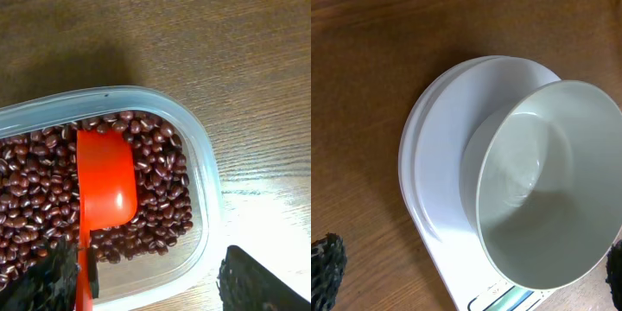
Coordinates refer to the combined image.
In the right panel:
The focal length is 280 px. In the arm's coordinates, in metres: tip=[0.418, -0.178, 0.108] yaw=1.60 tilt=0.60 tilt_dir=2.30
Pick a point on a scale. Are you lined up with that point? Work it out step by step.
Scale: at (435, 155)
Spot straight below the gripper: (415, 200)
Error right in the picture ≈ 0.011 m
Error up in the picture ≈ 0.027 m
Picture right, in the arm's axes = (cos(yaw), sin(yaw)) = (cos(1.60), sin(1.60)) = (-0.029, 1.000)
Picture up, in the arm's axes = (-sin(yaw), cos(yaw)) = (-1.000, -0.029)
Move = error right × picture right + error up × picture up = 0.011 × (-0.029, 1.000) + 0.027 × (-1.000, -0.029) = (-0.027, 0.010) m
Target = tip + move = (0.418, -0.178) + (-0.027, 0.010) = (0.391, -0.168) m
Distance to move = √((-0.027)² + 0.010²) = 0.029 m
Lined up (within 0.02 m)? 0.029 ≥ 0.02, so no
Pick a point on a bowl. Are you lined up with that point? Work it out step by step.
Bowl: at (551, 199)
Spot straight below the gripper: (415, 200)
Error right in the picture ≈ 0.101 m
Error up in the picture ≈ -0.008 m
Picture right, in the arm's axes = (cos(yaw), sin(yaw)) = (cos(1.60), sin(1.60)) = (-0.029, 1.000)
Picture up, in the arm's axes = (-sin(yaw), cos(yaw)) = (-1.000, -0.029)
Move = error right × picture right + error up × picture up = 0.101 × (-0.029, 1.000) + (-0.008) × (-1.000, -0.029) = (0.005, 0.101) m
Target = tip + move = (0.418, -0.178) + (0.005, 0.101) = (0.423, -0.077) m
Distance to move = √(0.005² + 0.101²) = 0.101 m
Lined up (within 0.02 m)? 0.101 ≥ 0.02, so no
